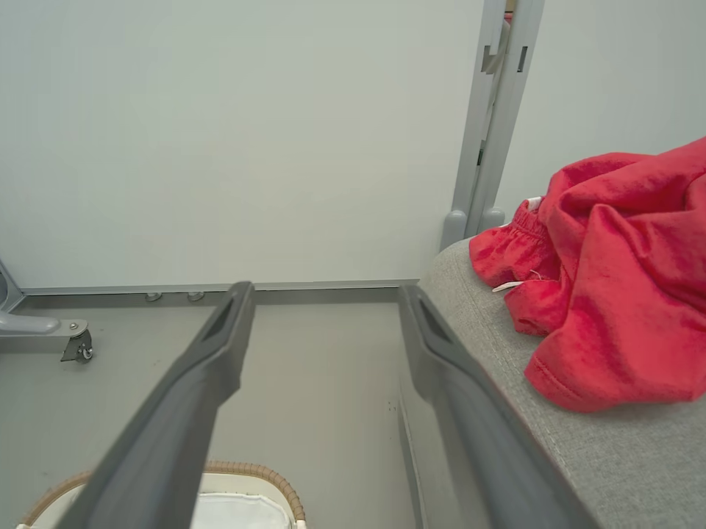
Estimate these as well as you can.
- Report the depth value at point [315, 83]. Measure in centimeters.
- 59.3 cm
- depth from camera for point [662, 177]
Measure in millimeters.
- 254 mm
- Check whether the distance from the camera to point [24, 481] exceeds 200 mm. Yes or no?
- yes
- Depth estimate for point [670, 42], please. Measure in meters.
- 0.584 m
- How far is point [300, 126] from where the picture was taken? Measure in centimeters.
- 62.2 cm
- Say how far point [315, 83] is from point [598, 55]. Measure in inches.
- 16.7 in
